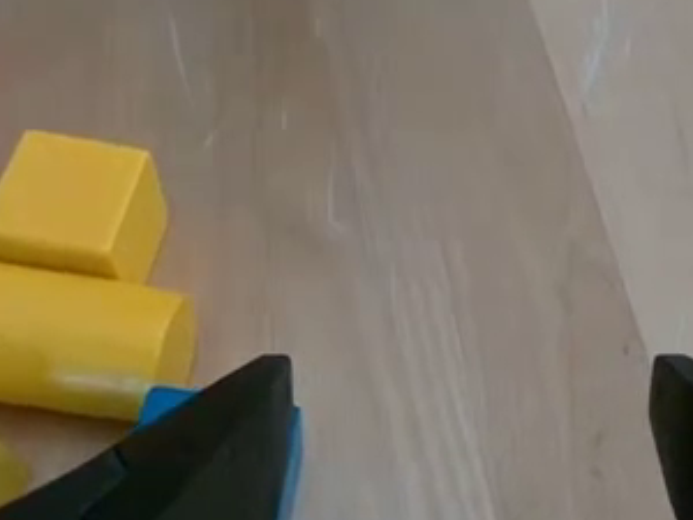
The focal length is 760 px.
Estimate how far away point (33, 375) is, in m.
0.155
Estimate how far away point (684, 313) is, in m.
0.200
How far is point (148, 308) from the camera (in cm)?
16.0
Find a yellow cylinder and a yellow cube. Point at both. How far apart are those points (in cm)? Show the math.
Yellow cylinder: pixel (15, 333), depth ≈ 15.4 cm
Yellow cube: pixel (77, 206), depth ≈ 16.6 cm
Difference in the image plane ≈ 2.8 cm
Depth difference = 16.6 - 15.4 = 1.2 cm
Straight-line distance = √(difference in the image plane² + depth difference²) = √(2.8² + 1.2²) = 3.0 cm
